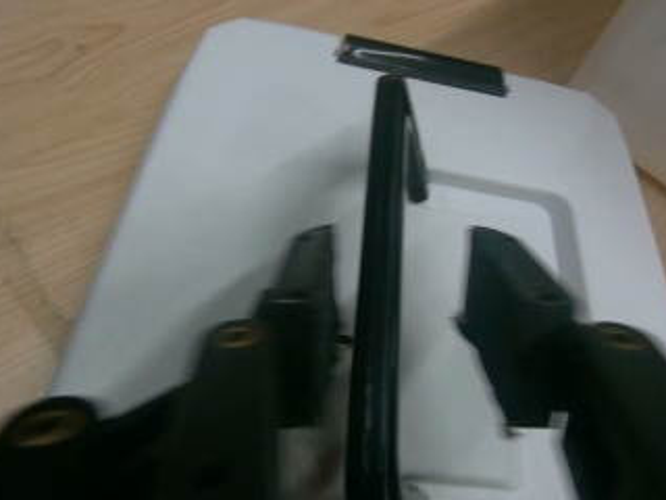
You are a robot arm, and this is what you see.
[request] Find the depth of the black latch located at [421, 65]. Tell me briefly.
[reply] Roughly 17.4 centimetres.
[request] Distance from camera: which is greater, pixel [565, 65] or pixel [575, 217]? Tell me briefly.
[reply] Pixel [565, 65], it's more distant.
[request] Which is nearer in depth, the white lid located at [232, 188] or pixel [7, 113]? Tell me briefly.
[reply] The white lid located at [232, 188] is in front.
[request] Let me know the depth of pixel [390, 84]. Tell me briefly.
[reply] Looks like 9.4 centimetres.
[request] For this image, is pixel [98, 303] less than 20 centimetres away from the camera? Write 1 for yes and 0 for no.
[reply] 1
[request] Work out how much farther pixel [498, 190] lies from the camera than pixel [159, 290] does. Tell me briefly.
[reply] The gap is 3.4 centimetres.
[request] The white lid located at [232, 188] is how far from pixel [565, 65]? Tell me briefly.
[reply] Just about 20.4 centimetres.
